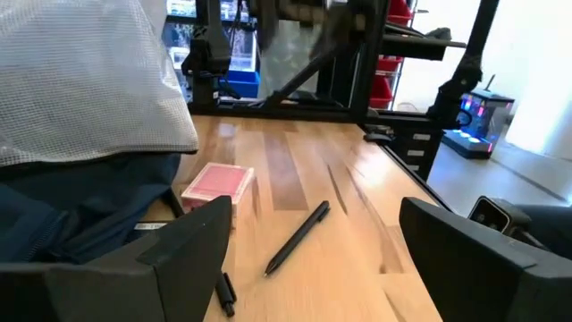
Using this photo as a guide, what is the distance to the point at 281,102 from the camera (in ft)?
2.359

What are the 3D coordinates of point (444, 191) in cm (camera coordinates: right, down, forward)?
(108.8, 19.6, 200.7)

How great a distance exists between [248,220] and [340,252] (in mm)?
109

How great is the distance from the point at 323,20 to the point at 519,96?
10.198 feet

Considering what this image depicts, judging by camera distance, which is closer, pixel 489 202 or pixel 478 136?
pixel 489 202

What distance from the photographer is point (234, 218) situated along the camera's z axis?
0.332 m

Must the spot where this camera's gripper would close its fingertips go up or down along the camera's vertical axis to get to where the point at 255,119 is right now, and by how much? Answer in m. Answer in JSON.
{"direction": "up", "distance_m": 0.121}

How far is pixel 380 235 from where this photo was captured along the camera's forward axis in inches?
12.86

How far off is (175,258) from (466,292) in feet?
0.232

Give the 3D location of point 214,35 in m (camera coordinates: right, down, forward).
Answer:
(-0.149, -0.256, 0.576)

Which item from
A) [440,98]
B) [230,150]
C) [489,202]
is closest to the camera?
[489,202]

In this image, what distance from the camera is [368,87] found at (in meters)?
0.680

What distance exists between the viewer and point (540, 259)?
0.204 feet

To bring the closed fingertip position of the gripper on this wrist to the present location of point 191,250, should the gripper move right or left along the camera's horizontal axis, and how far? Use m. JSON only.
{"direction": "left", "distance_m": 0.035}

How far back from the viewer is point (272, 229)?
1.053ft

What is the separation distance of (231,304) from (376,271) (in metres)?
0.138

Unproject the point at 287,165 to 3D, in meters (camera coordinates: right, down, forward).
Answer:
(-0.002, 0.002, 0.468)

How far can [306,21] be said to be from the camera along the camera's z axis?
0.411 meters

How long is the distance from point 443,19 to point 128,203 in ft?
10.538

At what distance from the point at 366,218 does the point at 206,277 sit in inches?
11.68

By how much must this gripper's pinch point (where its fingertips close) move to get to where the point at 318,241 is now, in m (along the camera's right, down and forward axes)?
(0.022, 0.064, 0.200)

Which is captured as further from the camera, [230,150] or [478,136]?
[478,136]

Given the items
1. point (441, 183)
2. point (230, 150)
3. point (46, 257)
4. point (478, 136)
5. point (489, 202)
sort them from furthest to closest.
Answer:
point (478, 136)
point (441, 183)
point (230, 150)
point (489, 202)
point (46, 257)

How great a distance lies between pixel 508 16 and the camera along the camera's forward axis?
2.649m

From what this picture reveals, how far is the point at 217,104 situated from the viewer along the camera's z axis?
2.206 feet

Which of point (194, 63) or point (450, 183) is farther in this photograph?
point (450, 183)

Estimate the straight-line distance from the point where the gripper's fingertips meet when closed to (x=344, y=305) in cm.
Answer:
16.7
